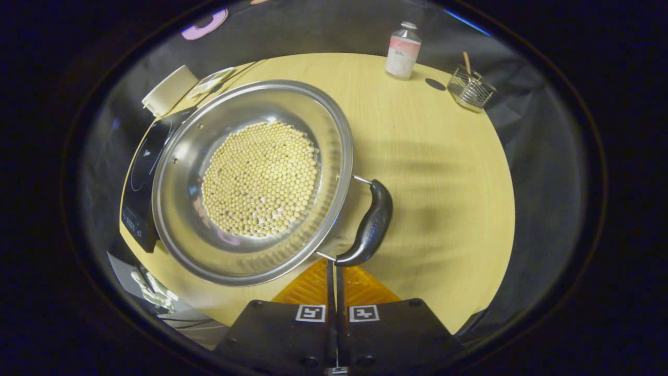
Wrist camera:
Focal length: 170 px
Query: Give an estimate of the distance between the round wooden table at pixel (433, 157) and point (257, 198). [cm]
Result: My estimate is 26.9 centimetres.
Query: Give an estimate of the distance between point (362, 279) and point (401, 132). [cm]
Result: My estimate is 24.0 centimetres.
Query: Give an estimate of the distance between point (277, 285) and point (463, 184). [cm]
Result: My estimate is 31.6 centimetres.
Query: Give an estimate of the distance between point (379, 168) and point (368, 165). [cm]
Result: My estimate is 1.6 centimetres.
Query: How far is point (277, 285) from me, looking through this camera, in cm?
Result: Looks like 17.5 centimetres.
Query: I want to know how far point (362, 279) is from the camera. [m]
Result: I'd say 0.103 metres.
